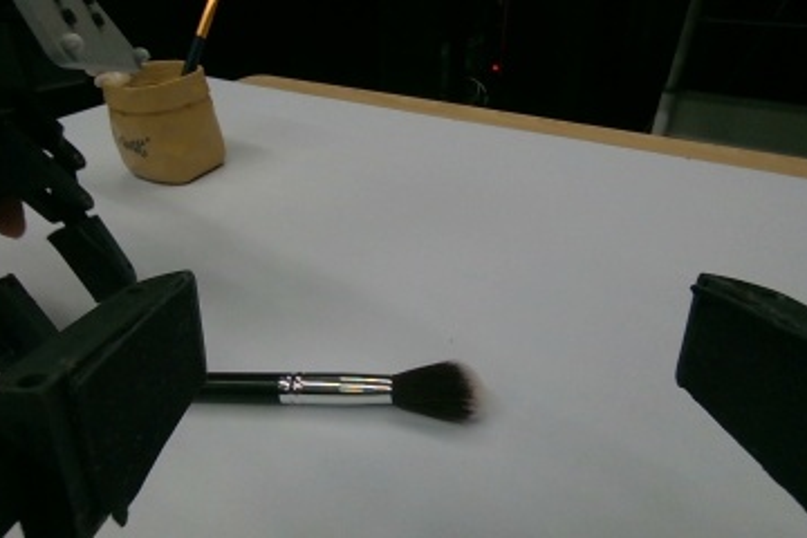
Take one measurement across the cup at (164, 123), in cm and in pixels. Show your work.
Physical size ≈ 7.5 cm
Edges: (115, 137), (213, 110)
Size in the image = √((213 − 115)² + (137 − 110)²) = 102 px
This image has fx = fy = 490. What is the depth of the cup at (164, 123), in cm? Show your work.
Depth = focal length × physical size / size in the image = 490 × 7.5 / 102 = 36.0 cm
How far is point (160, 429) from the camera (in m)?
0.073
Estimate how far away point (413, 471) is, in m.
0.172
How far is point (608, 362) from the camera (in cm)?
20.8
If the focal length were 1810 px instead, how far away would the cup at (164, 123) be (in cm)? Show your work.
Depth = focal length × physical size / size in the image = 1810 × 7.5 / 102 = 133.1 cm
